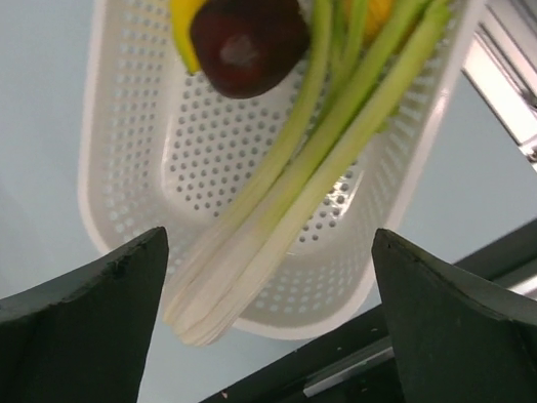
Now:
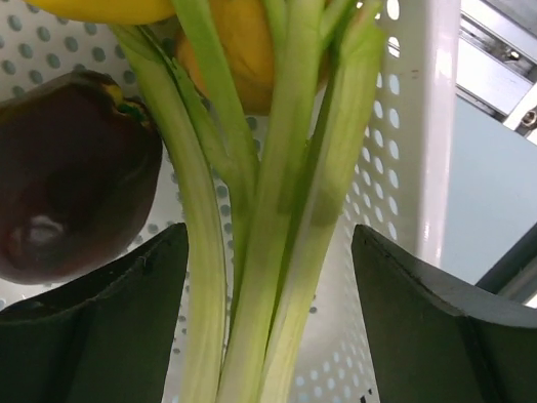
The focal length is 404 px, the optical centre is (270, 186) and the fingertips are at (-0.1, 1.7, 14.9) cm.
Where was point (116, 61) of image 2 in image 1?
out of view
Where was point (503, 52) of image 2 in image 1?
[532, 102]
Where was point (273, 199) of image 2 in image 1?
[358, 79]
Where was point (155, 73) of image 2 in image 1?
[325, 0]
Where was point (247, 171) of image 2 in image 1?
[346, 73]
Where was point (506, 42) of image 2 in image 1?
[536, 95]
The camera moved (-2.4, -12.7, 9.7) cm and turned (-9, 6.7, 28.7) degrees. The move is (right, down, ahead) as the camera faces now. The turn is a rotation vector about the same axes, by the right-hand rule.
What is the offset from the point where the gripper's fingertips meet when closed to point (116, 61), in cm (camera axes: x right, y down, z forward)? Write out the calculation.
Match in image 1: out of view, so can't triangulate
Depth: about 18.5 cm
Right of the camera = (x - centre x) * depth / focal length = (116 - 270) * 18.5 / 404 = -7.1 cm
Down from the camera = (y - centre y) * depth / focal length = (61 - 186) * 18.5 / 404 = -5.7 cm
From the fingertips = (right, down, depth) - fingertips = (-7.1, -5.7, 18.5) - (-0.1, 1.7, 14.9) = (-7.0, -7.4, 3.6) cm
Would the fingertips close on that exact spot? no
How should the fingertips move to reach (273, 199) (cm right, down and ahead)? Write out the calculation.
Match in image 1: (358, 79)
Lens distortion: small
Without the rotation = (358, 79) rotated by (9, -6.7, -28.7) degrees = (234, -8)
Disparity in y = -8 - 199 = -207 px
Pixels from centre = -8 - 186 = -194 px
Depth = (focal length * move down - pixels from centre * move ahead) / disparity = (404 * (-12.7) - (-194) * 9.7) / (-207) = (-5130.8 - (-1881.8)) / (-207) = -3249 / (-207) = 15.7 cm
Right of the camera = (x - centre x) * depth / focal length = (273 - 270) * 15.7 / 404 = 0.1 cm
Down from the camera = (y - centre y) * depth / focal length = (199 - 186) * 15.7 / 404 = 0.5 cm
From the fingertips = (right, down, depth) - fingertips = (0.1, 0.5, 15.7) - (-0.1, 1.7, 14.9) = (0.2, -1.2, 0.8) cm
Would the fingertips close on that exact spot? maybe
